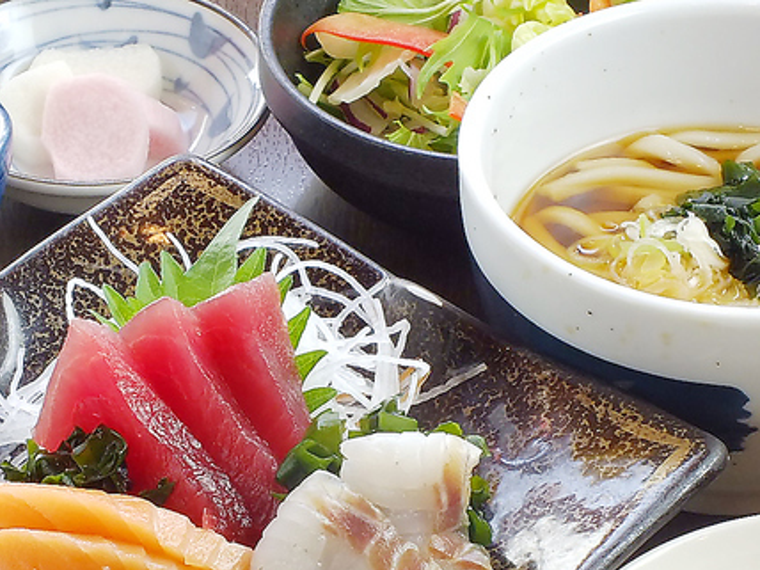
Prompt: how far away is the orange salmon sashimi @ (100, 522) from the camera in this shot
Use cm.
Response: 37.1 cm

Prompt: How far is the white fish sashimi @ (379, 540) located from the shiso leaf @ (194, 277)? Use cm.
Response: 9.0 cm

